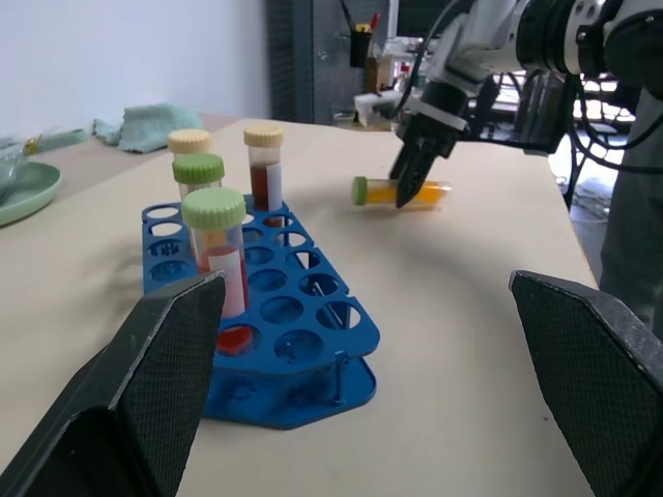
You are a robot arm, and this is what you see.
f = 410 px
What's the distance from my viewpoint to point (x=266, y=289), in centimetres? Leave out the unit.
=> 28.9
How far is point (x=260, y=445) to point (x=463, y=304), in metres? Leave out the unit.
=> 0.197
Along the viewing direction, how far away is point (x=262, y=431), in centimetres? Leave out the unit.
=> 23.2
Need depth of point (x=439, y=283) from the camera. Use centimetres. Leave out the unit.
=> 36.3
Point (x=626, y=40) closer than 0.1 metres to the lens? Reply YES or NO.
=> NO.
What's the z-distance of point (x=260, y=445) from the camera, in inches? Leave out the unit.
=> 8.8
